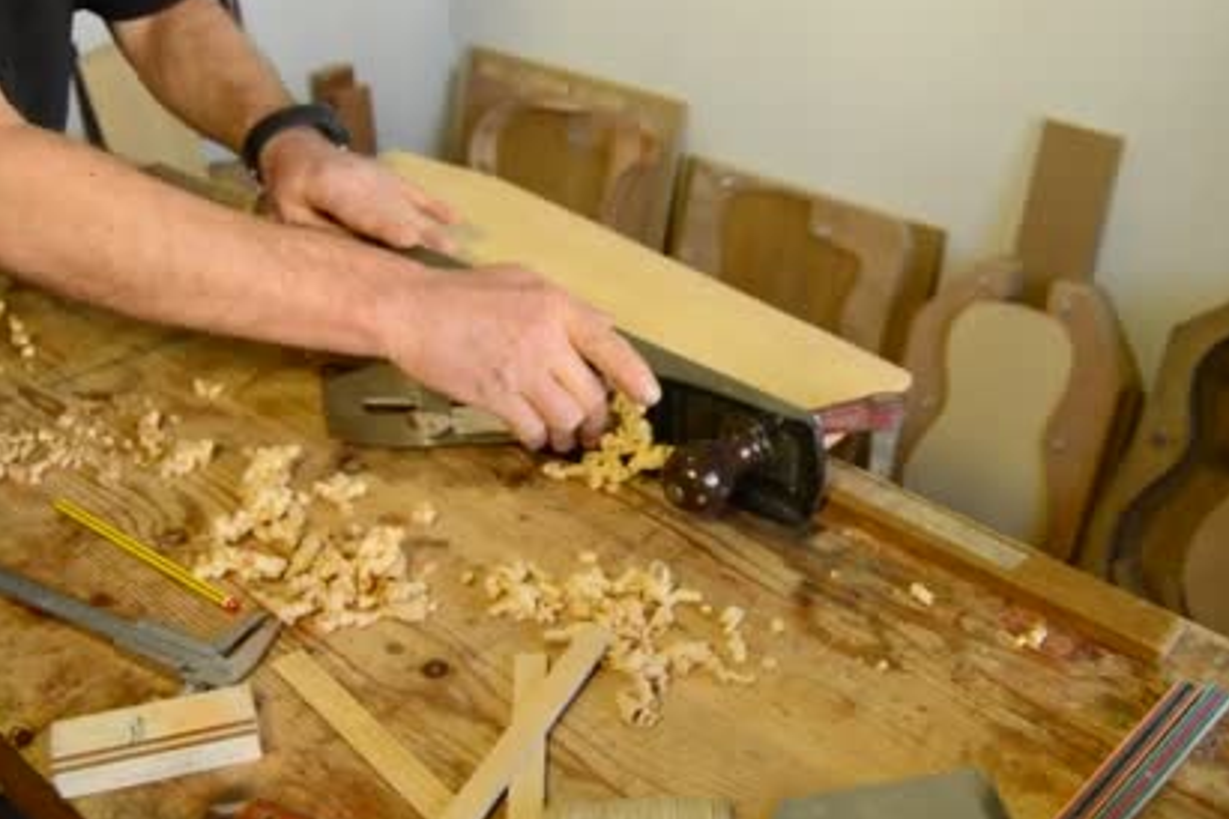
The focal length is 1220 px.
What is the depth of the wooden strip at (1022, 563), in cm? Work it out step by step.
Edge pixels: (832, 483), (1169, 645)
Physical span across the view ≈ 32.3 cm
Apparent span = √((1169 − 832)² + (645 − 483)²) = 374 px
Distance = focal length × physical span ÷ apparent span = 1220 × 32.3 ÷ 374 = 105.4 cm
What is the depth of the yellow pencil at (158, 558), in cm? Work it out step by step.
Edge pixels: (54, 502), (240, 609)
Physical span across the view ≈ 19.0 cm
Apparent span = √((240 − 54)² + (609 − 502)²) = 215 px
Distance = focal length × physical span ÷ apparent span = 1220 × 19.0 ÷ 215 = 107.8 cm
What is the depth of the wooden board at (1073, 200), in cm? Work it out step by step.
Edge pixels: (1082, 126), (1040, 306)
Physical span across the view ≈ 32.0 cm
Apparent span = √((1082 − 1040)² + (306 − 126)²) = 185 px
Distance = focal length × physical span ÷ apparent span = 1220 × 32.0 ÷ 185 = 211.0 cm
